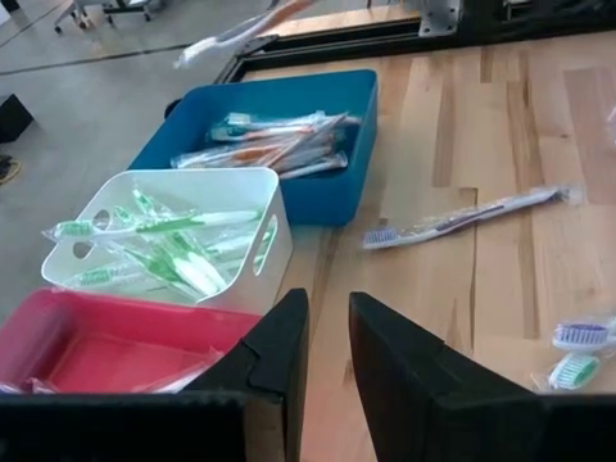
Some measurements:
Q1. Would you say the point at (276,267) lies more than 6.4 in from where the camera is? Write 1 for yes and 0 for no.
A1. 1

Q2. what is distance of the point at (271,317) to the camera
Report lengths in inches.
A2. Approximately 3.4 in.

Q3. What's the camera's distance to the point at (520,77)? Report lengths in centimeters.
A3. 50.0 cm from the camera.

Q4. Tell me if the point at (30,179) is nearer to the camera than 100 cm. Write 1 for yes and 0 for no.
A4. 0

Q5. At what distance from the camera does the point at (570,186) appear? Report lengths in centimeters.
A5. Somewhere near 37.6 cm.

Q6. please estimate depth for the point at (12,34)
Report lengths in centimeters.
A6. I'd say 451.4 cm.

